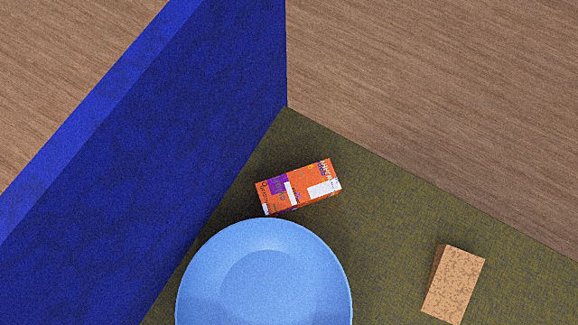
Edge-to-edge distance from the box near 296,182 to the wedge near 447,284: 169 mm
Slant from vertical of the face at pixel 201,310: 50°
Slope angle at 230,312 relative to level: 0°
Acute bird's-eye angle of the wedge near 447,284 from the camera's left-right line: 68°
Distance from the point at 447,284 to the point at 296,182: 260 mm
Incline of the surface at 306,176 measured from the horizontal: 0°
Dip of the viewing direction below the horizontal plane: 74°
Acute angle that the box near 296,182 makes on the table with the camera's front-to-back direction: 71°
